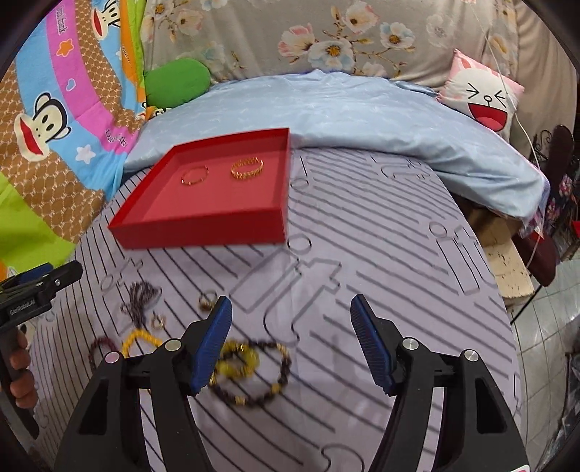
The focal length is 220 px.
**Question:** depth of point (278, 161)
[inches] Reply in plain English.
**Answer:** The estimated depth of point (278, 161) from the camera is 14.7 in.

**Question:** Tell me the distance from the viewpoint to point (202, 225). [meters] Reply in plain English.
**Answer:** The distance from the camera to point (202, 225) is 0.223 m.

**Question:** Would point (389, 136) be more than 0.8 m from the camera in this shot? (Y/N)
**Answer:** N.

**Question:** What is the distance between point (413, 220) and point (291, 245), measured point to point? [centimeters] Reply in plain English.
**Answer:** The real-world distance between point (413, 220) and point (291, 245) is approximately 15.8 cm.

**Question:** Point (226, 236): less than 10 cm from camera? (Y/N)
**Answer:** N.

